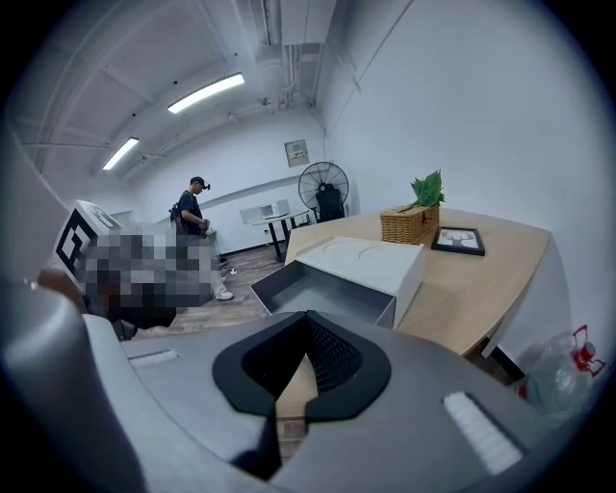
Q: Depth reading at the spot at pixel (x=306, y=139)?
A: 2.76 m.
Q: Please report the distance between the lens and the spot at pixel (x=231, y=119).
A: 2.41 m.
Q: Find the depth of the spot at pixel (x=344, y=197).
A: 2.56 m.
Q: Distance of the spot at pixel (x=276, y=116) from the lens?
A: 2.55 m.
Q: Okay, the spot at pixel (x=410, y=329) versus the spot at pixel (x=320, y=165): which one's closer to the camera?
A: The spot at pixel (x=410, y=329).
Q: Compute the norm of the vector from the spot at pixel (x=276, y=116) to the spot at pixel (x=231, y=119).
A: 1.01 m.
